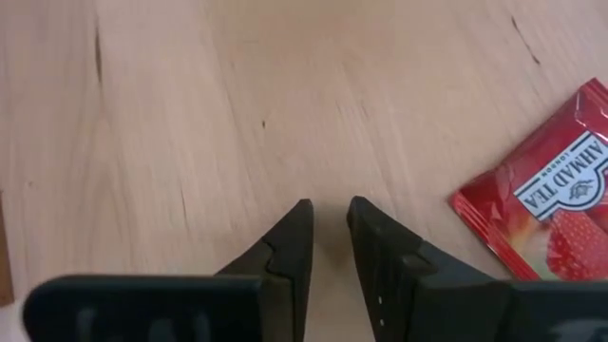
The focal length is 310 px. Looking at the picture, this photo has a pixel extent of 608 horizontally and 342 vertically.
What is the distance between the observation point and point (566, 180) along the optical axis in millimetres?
95

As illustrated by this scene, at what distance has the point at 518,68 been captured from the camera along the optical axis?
103 mm

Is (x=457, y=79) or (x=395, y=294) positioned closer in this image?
(x=395, y=294)

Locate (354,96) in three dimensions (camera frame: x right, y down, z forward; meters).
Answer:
(0.018, -0.026, 0.108)

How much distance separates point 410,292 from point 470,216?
4.8cm

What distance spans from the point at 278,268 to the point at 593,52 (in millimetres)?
124

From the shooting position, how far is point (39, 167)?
11.6cm

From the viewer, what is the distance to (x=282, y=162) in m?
0.107

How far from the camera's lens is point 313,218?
0.342 ft

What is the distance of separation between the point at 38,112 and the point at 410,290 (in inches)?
5.73

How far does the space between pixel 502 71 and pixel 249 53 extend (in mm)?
89

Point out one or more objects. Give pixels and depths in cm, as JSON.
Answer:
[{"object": "red tea sachet", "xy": [546, 190], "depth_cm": 9.5}]

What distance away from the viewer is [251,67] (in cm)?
11.3

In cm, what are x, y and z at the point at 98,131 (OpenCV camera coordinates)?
(-7.7, -1.5, 11.6)

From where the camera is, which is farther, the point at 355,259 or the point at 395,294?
the point at 355,259

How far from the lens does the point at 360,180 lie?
10.3 cm

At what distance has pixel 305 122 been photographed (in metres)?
0.108

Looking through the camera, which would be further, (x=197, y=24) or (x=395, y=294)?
(x=197, y=24)
